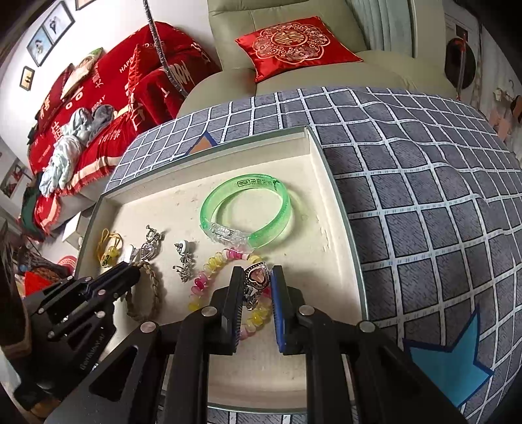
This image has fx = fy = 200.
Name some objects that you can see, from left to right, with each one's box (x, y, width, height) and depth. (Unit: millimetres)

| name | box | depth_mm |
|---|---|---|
| white shallow box | [76, 128, 291, 284] | 141 |
| brown braided bracelet | [125, 261, 36, 62] | 153 |
| silver charm pendant | [140, 225, 23, 35] | 180 |
| silver charm pendant | [173, 240, 20, 43] | 158 |
| green plastic bracelet | [200, 174, 92, 79] | 142 |
| silver charm pendant | [244, 262, 26, 48] | 136 |

